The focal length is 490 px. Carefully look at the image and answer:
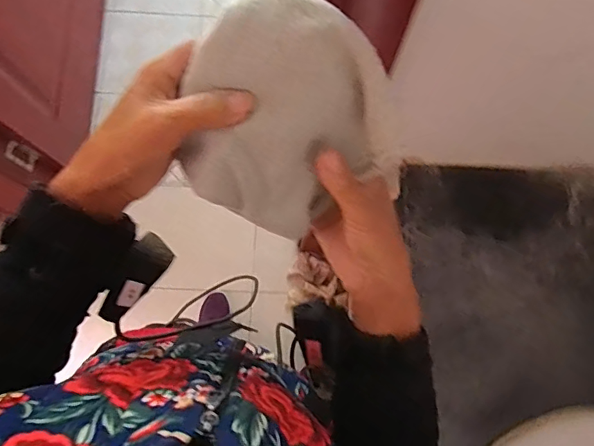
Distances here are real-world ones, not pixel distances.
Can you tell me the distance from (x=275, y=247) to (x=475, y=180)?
0.843m

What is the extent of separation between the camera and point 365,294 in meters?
0.367

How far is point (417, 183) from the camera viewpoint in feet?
2.252

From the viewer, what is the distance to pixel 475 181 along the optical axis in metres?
0.683

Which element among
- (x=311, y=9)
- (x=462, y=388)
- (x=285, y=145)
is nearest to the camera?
(x=311, y=9)

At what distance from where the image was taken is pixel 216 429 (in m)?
0.233

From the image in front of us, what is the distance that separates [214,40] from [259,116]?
5.3 centimetres

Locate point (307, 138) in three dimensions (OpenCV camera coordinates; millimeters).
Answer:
(7, -56, 321)

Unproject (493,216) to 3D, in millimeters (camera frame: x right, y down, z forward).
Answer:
(274, -9, 678)

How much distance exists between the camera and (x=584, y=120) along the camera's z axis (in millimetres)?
705

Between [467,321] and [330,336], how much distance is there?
1.110 ft

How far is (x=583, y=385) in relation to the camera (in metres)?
0.656

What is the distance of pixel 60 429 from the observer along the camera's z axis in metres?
0.233

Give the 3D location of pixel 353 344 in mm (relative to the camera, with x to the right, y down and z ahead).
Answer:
(44, 93, 377)

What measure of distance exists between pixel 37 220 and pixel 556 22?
0.689 m

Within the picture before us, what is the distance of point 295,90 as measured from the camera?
11.85 inches

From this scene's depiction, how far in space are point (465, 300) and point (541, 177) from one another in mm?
210

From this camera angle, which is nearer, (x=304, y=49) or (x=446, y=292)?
(x=304, y=49)

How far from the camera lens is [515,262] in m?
0.670

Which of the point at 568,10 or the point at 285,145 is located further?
the point at 568,10

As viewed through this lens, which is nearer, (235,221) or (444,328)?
(444,328)

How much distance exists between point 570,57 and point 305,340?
573 millimetres

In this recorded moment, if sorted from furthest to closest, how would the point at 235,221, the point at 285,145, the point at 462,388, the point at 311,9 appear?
the point at 235,221 > the point at 462,388 > the point at 285,145 > the point at 311,9
